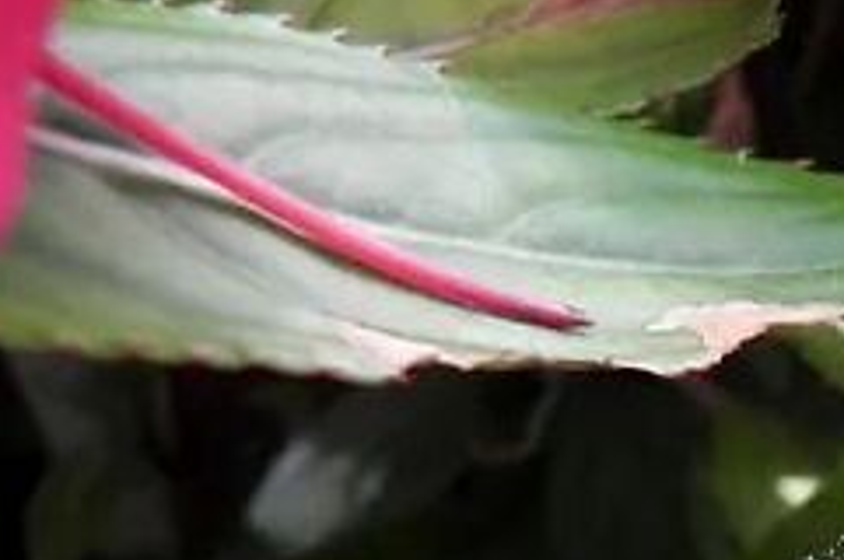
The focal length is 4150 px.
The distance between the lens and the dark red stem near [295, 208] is 0.251 m.
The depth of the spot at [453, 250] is 0.260 m.
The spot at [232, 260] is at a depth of 0.248 m.
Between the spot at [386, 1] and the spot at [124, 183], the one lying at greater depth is the spot at [386, 1].
